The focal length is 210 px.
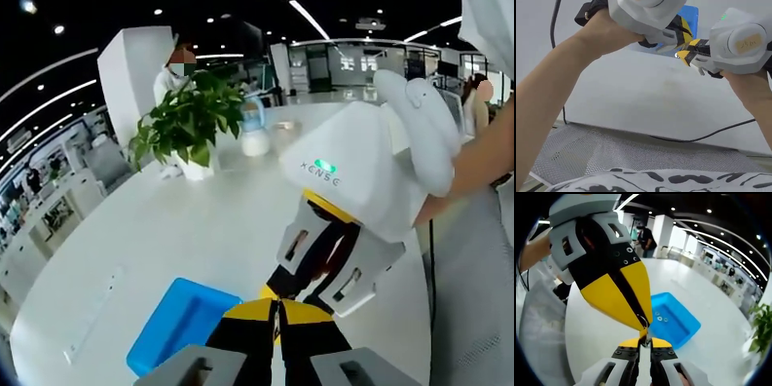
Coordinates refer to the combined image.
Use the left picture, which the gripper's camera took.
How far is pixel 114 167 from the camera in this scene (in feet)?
5.649

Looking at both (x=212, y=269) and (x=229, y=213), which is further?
(x=229, y=213)

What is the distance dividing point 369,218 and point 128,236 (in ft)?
1.984

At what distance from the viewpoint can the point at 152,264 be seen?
0.396m

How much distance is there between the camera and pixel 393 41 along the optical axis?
126.55 inches

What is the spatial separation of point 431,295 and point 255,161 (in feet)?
2.032

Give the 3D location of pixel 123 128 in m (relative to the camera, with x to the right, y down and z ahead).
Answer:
(-1.766, -0.846, 2.231)

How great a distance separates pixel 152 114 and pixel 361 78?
5211 millimetres

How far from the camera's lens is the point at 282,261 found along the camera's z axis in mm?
168

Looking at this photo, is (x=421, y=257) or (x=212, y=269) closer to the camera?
(x=421, y=257)

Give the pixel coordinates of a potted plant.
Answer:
[190, 121]

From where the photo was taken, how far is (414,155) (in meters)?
0.080

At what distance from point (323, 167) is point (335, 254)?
84 millimetres

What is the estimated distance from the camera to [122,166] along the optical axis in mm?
1801

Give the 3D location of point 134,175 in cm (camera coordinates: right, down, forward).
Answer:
(-63.5, -9.0, 94.0)

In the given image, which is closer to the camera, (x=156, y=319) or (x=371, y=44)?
(x=156, y=319)

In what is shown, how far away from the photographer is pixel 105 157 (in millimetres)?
1653

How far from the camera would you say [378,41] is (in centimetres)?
339.4
